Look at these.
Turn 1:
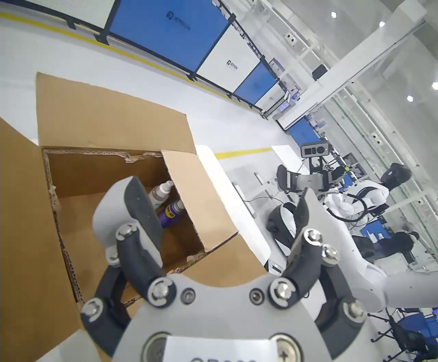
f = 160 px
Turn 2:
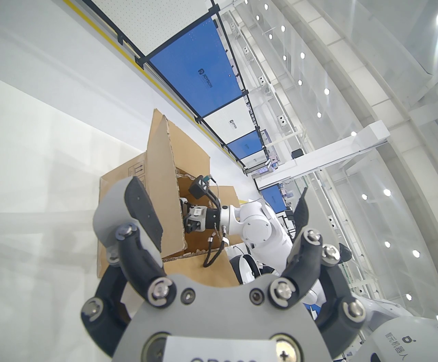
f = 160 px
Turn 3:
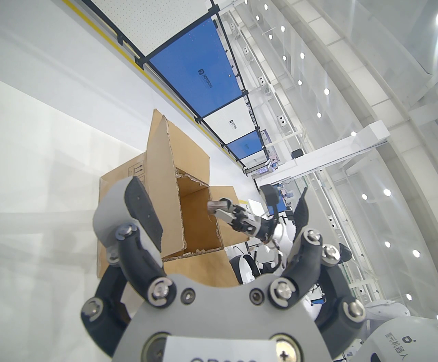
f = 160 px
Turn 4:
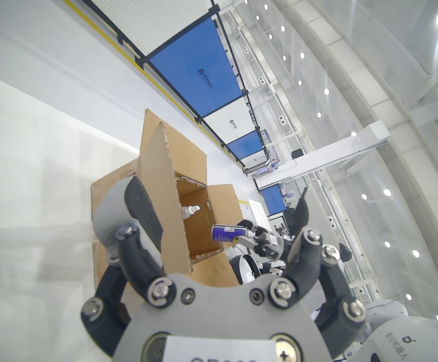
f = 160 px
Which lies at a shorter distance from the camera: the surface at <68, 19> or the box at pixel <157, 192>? the box at pixel <157, 192>
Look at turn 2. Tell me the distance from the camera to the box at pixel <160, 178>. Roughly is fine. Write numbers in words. twenty-seven centimetres
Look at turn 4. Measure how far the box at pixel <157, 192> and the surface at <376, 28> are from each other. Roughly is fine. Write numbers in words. nine hundred eighty-seven centimetres
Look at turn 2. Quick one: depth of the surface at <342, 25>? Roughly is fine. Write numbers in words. six hundred fifty-four centimetres
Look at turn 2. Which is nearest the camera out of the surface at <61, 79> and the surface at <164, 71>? the surface at <61, 79>
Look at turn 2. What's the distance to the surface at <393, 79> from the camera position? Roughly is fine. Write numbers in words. five hundred sixty-three centimetres
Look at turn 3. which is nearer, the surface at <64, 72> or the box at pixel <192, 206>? the box at pixel <192, 206>
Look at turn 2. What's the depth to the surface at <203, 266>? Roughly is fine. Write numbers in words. thirty-nine centimetres
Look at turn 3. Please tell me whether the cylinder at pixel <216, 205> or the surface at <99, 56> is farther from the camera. the surface at <99, 56>
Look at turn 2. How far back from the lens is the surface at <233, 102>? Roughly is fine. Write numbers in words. three hundred sixteen centimetres
